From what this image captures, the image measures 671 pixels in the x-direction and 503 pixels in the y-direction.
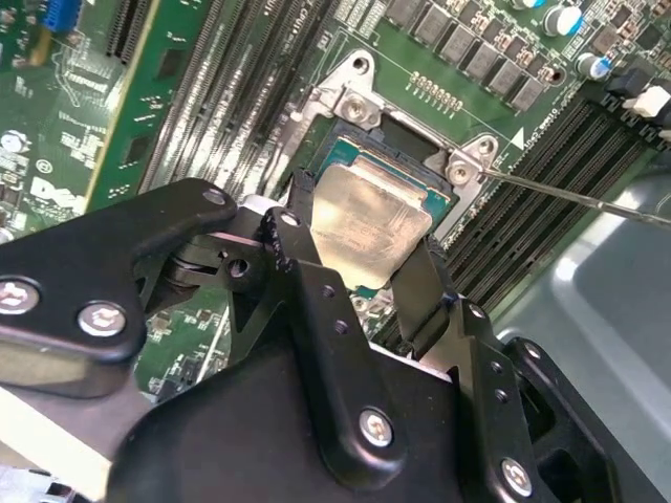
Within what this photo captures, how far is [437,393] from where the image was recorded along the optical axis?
0.09 meters

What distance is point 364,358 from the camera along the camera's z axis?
7.4 cm

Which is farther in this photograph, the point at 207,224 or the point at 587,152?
the point at 587,152

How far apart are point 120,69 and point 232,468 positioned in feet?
0.44

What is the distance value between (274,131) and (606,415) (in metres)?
0.15

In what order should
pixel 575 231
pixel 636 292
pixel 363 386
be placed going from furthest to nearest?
pixel 575 231
pixel 636 292
pixel 363 386

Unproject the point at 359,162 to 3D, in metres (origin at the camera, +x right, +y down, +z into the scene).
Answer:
(0.009, -0.029, 0.142)

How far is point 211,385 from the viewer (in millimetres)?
64

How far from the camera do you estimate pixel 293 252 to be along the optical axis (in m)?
0.10

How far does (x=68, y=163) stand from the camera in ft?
0.50

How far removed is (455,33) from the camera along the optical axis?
0.13 metres

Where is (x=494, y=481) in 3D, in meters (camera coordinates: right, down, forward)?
(0.025, 0.036, 0.063)

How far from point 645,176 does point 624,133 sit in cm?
2.4

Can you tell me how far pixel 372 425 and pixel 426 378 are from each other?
3.0cm

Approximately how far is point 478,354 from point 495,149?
0.296 ft

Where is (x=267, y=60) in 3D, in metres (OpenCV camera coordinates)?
(-0.021, -0.062, 0.135)

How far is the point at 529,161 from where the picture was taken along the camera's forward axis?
0.16 m

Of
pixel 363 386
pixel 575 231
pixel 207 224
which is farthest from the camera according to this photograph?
pixel 575 231

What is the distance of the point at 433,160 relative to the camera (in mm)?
155

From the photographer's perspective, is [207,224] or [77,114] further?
[77,114]

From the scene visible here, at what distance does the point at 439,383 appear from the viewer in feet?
0.29

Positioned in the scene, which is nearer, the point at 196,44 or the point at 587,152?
the point at 196,44

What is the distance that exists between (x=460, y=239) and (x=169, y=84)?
0.407ft
